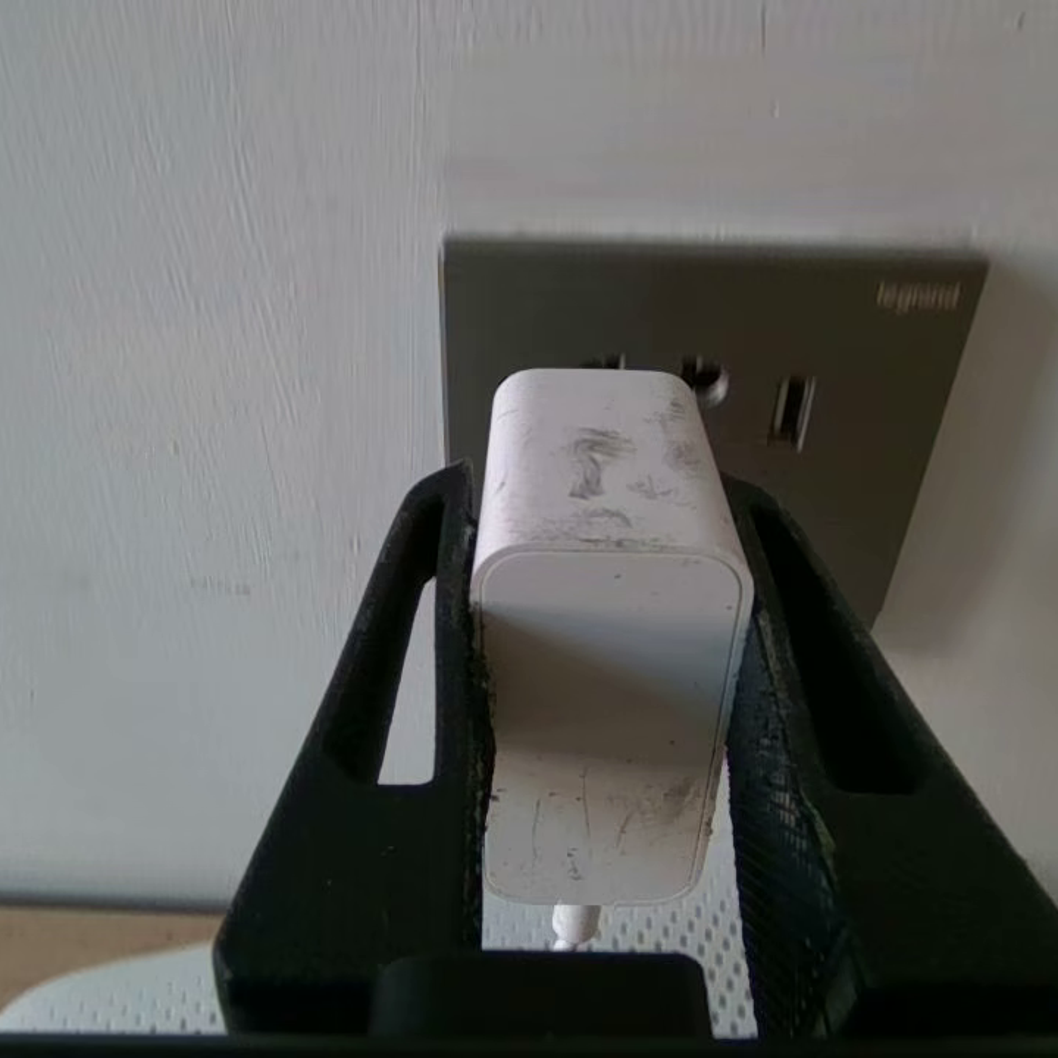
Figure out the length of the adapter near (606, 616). 6.9cm
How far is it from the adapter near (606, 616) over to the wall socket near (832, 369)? 8.7cm
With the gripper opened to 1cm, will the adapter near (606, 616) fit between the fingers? no
